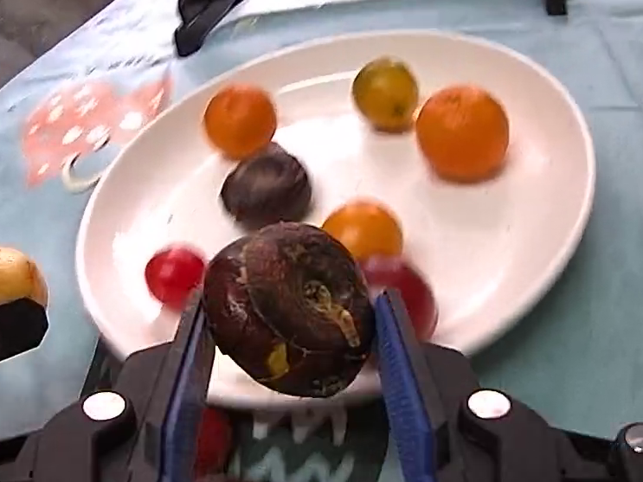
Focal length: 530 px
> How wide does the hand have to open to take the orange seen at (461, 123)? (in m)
0.044 m
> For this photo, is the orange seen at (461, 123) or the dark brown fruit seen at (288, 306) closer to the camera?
the dark brown fruit
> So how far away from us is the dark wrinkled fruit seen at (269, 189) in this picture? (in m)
0.253 m
